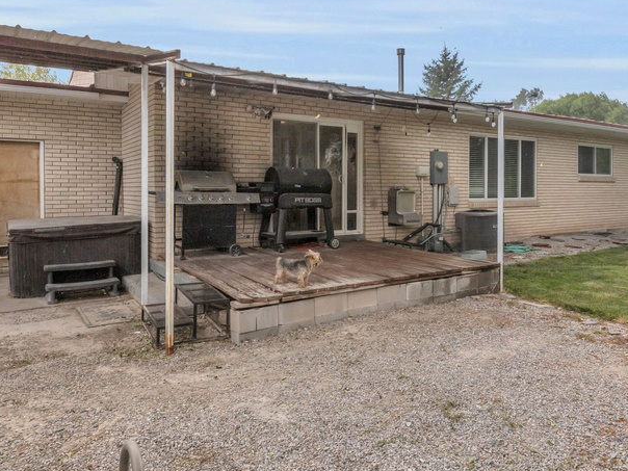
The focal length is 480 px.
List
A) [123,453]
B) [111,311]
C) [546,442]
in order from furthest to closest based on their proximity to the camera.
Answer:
[111,311], [546,442], [123,453]

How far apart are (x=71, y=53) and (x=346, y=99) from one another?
3310 mm

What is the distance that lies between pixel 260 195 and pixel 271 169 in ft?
1.33

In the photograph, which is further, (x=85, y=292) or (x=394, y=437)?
(x=85, y=292)

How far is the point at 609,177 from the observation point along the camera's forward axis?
11687 millimetres

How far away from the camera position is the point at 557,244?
9610 millimetres

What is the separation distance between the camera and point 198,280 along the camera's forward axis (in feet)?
18.0

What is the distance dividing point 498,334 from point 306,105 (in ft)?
15.6

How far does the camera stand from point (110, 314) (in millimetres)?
5241

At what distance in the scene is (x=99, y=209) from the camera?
27.2 ft

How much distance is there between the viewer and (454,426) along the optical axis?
2.73 metres

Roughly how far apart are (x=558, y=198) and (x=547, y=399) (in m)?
9.16

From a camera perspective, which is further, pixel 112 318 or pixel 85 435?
pixel 112 318

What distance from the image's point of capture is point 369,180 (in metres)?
8.19

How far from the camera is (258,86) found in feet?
20.1

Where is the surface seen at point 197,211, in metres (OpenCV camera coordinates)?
(-1.57, -0.35, 6.79)

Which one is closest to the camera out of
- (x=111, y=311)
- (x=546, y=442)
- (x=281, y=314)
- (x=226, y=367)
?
(x=546, y=442)

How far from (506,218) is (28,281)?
8.52 m

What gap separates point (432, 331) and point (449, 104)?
332cm

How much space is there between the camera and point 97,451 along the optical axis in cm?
264

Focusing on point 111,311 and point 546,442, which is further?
point 111,311

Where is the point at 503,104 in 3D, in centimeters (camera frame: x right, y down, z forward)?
(272, -188, 651)

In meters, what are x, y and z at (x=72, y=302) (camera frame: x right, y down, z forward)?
(-2.70, 0.72, 5.86)
